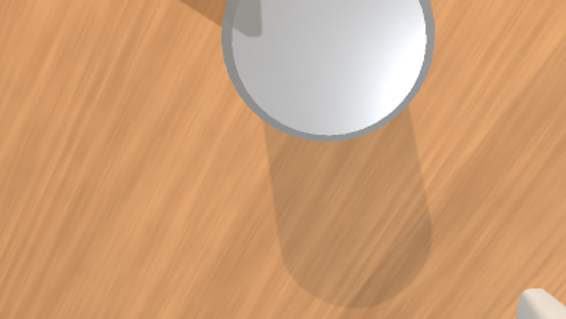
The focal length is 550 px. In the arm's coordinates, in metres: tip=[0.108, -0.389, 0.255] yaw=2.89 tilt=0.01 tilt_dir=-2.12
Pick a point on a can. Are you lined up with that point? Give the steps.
Can: pixel (327, 35)
Going straight down, the gripper lands at: (284, 74)
Offset right in the image ≈ 0.018 m
Offset up in the image ≈ 0.040 m
Image right, in the arm's axes = (cos(yaw), sin(yaw)) = (cos(2.89), sin(2.89)) = (-0.969, 0.249)
Image up, in the arm's axes = (-sin(yaw), cos(yaw)) = (-0.249, -0.969)
Move = offset right × image right + offset up × image up = 0.018 × (-0.969, 0.249) + 0.040 × (-0.249, -0.969) = (-0.027, -0.034) m
Target = tip + move = (0.108, -0.389) + (-0.027, -0.034) = (0.081, -0.423) m
Length of the move = √((-0.027)² + (-0.034)²) = 0.043 m
Lined up (within 0.02 m)? 0.043 ≥ 0.02, so no
